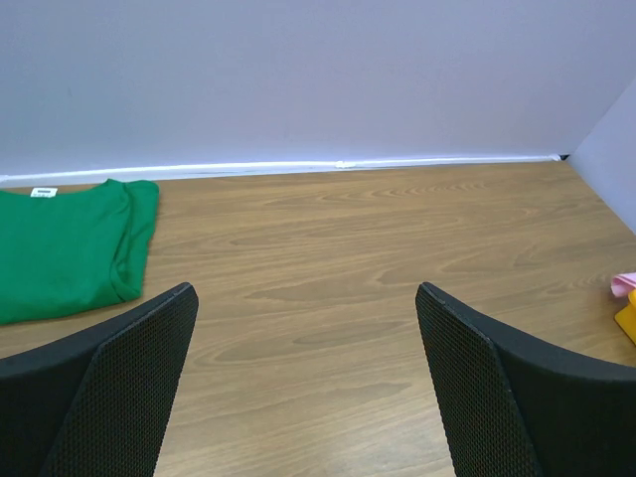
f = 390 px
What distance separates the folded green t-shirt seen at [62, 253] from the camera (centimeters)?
roughly 46.8 centimeters
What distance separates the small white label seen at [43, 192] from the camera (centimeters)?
roughly 54.0 centimeters
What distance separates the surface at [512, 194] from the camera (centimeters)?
roughly 74.6 centimeters
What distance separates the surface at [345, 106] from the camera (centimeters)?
roughly 63.8 centimeters
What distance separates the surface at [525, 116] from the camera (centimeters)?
roughly 75.7 centimeters
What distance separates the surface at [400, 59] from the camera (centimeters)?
roughly 59.4 centimeters
